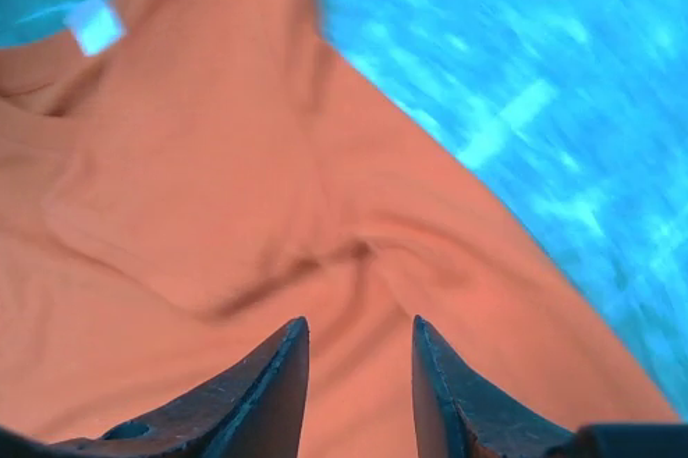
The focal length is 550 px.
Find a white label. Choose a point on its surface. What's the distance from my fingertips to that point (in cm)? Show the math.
Where the fingertips would meet: at (357, 333), depth ≈ 14.9 cm
White label: at (95, 25), depth ≈ 32.6 cm
Forward = object depth - fingertip depth = 32.6 - 14.9 = 17.7 cm
Right of the fingertips ≈ -16.4 cm
Down from the fingertips ≈ -16.3 cm
Straight-line distance = √(forward² + right² + down²) = √(17.7² + (-16.4)² + (-16.3)²) = 29.1 cm
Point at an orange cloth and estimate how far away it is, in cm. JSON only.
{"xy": [160, 198], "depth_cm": 31.5}
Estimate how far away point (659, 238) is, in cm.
27.4
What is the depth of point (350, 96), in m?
0.298
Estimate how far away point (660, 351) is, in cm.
27.0
